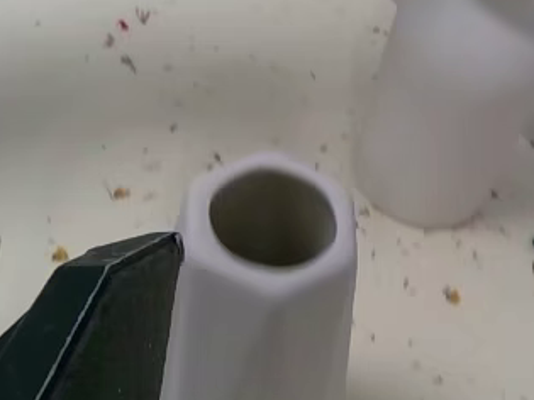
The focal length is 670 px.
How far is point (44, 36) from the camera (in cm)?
39.4
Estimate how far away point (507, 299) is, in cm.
33.7
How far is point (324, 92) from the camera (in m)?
0.411
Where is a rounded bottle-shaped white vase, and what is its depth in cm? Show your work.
Position in the image: (468, 43)
Edge pixels: (384, 53), (525, 103)
Size in the image = √((525 − 384)² + (103 − 53)²) = 150 px
True size ≈ 6.9 cm
Depth = focal length × true size / size in the image = 670 × 6.9 / 150 = 30.8 cm
